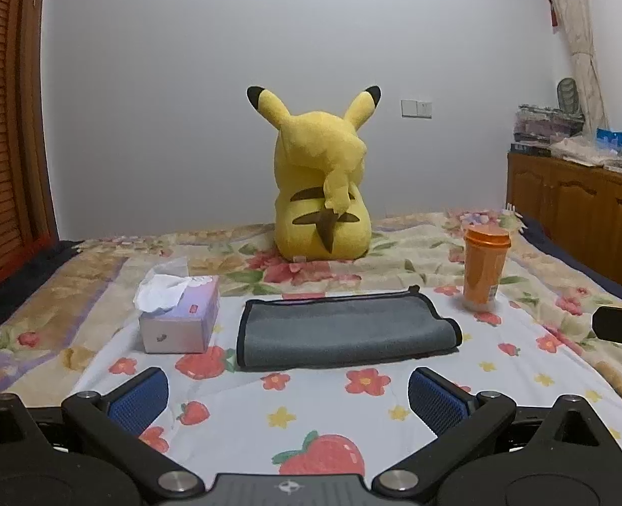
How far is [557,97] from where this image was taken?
183.8cm

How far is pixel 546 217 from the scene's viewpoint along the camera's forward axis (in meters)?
1.657

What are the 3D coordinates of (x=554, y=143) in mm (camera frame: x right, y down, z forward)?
(1246, -584, 1558)

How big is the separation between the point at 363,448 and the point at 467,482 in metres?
0.302

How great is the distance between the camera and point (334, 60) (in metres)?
1.700

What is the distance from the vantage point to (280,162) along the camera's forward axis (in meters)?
0.887

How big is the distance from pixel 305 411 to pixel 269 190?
5.169 feet

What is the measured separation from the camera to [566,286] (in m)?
0.719

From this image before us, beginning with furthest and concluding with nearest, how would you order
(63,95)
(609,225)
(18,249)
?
(63,95), (609,225), (18,249)

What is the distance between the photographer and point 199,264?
899 millimetres

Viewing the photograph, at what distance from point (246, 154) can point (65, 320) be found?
54.15 inches

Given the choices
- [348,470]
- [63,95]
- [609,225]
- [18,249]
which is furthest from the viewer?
[63,95]

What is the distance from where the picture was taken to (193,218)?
1848 mm

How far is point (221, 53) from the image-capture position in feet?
5.304

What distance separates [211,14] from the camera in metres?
1.541

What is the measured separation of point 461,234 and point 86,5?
6.885ft

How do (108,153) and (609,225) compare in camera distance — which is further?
(108,153)

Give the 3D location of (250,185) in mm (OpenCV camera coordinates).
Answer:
(-299, -340, 1837)

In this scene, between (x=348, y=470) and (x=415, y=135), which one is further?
(x=415, y=135)

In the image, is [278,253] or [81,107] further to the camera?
[81,107]

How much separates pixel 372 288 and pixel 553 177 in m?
1.449

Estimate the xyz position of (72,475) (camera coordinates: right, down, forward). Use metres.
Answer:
(-0.043, 0.040, 0.049)

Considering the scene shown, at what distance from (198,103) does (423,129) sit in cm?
115.3
